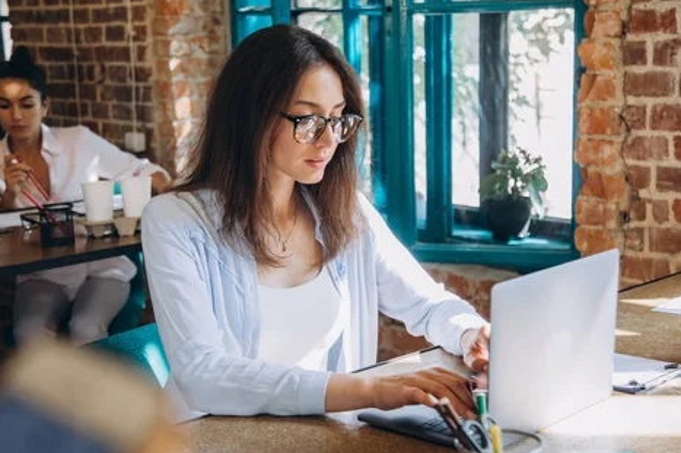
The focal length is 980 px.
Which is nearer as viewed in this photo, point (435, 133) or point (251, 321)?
point (251, 321)

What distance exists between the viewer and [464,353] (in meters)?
1.96

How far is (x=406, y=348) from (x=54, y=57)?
7.46 ft

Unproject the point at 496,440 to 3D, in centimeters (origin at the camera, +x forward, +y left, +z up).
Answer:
(121, -19, -26)

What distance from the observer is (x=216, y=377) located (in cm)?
173

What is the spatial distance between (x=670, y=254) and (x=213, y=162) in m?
1.54

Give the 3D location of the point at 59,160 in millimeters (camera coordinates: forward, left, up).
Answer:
(4072, 1163, 271)

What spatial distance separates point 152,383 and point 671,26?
1.81 meters

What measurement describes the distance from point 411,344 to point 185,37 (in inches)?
64.8

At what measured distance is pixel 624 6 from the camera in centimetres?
294

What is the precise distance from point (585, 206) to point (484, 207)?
0.51m

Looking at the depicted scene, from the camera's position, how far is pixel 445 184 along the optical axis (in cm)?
365

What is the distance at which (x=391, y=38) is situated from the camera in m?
3.58

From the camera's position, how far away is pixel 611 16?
2.97m

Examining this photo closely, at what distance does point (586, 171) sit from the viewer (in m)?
3.12

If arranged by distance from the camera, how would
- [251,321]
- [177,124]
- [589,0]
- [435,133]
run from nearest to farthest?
[251,321]
[589,0]
[435,133]
[177,124]

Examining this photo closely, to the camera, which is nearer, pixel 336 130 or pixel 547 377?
pixel 547 377

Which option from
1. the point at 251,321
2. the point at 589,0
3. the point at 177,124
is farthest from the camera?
the point at 177,124

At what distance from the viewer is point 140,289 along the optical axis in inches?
151

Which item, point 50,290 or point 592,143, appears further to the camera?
point 50,290

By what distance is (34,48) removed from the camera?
15.9 ft

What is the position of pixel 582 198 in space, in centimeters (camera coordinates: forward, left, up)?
(315, -78, 9)

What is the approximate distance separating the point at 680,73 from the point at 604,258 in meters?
1.44
